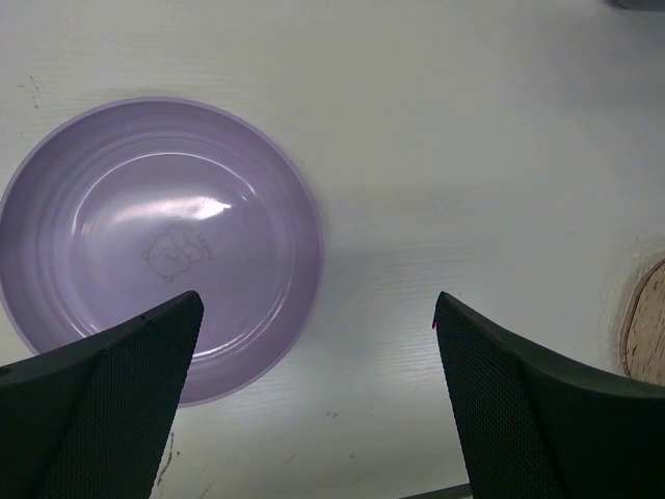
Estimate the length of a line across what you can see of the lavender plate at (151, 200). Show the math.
Real size ≈ 19.9 cm
Edges: (7, 188), (314, 297)
Size in pixels = √((314 - 7)² + (297 - 188)²) = 326 px
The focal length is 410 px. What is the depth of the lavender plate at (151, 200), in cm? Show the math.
Depth = focal length × real size / size in pixels = 410 × 19.9 / 326 = 25.0 cm
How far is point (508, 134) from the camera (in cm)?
32.3
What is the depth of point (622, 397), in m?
0.054
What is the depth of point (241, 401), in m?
0.300
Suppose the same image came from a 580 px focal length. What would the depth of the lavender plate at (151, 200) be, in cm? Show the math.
Depth = focal length × real size / size in pixels = 580 × 19.9 / 326 = 35.4 cm
